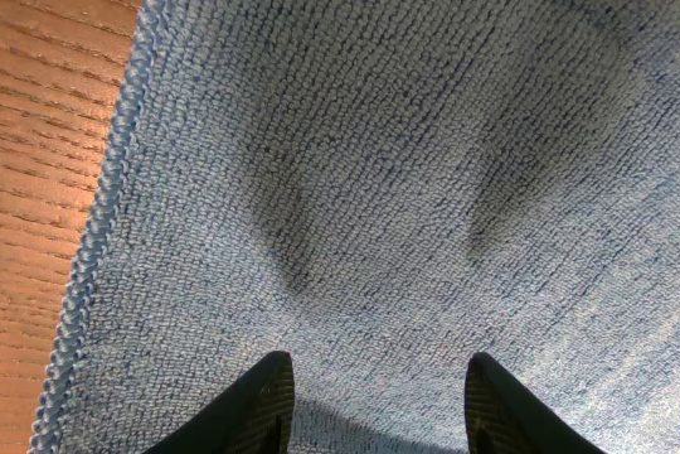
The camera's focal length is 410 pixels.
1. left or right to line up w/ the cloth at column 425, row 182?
right
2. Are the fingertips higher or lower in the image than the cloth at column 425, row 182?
lower
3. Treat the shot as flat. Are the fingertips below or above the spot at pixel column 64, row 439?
above
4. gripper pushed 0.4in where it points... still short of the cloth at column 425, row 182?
yes
